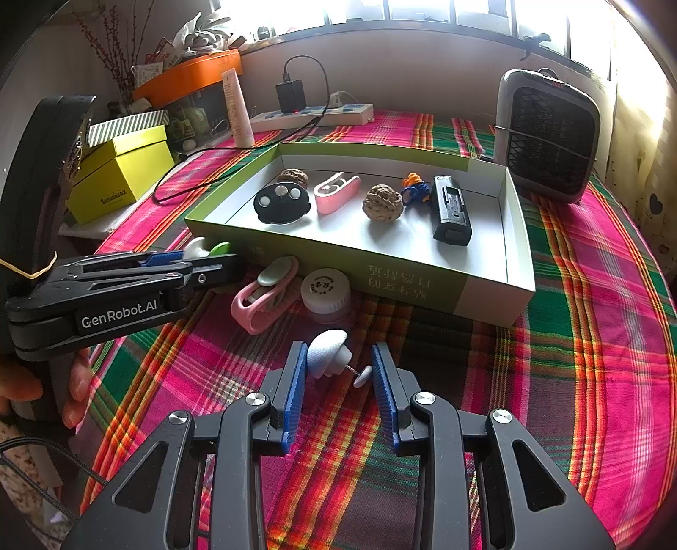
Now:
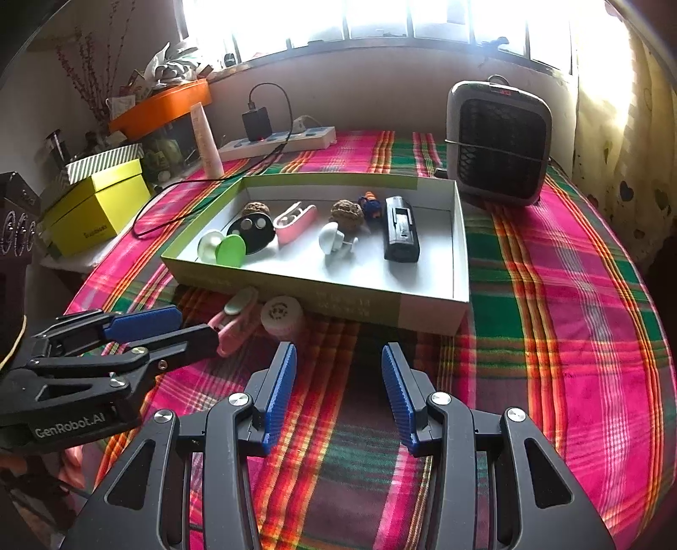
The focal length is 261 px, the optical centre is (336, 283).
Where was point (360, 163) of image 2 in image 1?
[401, 141]
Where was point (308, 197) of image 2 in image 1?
[350, 169]
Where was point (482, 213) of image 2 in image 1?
[530, 204]
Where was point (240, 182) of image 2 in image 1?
[275, 149]
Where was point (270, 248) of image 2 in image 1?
[307, 218]
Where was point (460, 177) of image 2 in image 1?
[509, 165]
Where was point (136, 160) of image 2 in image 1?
[161, 126]
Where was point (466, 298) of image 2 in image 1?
[530, 286]
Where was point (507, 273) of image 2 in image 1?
[556, 268]
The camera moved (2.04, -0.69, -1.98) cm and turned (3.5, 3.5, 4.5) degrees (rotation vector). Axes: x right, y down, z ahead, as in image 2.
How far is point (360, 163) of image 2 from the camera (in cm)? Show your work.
Same point in image 1: (401, 141)
Lens distortion: too large to triangulate
Estimated depth ≈ 34.9 cm
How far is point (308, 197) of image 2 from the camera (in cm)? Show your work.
Same point in image 1: (350, 169)
Lens distortion: too large to triangulate
Estimated depth ≈ 27.8 cm
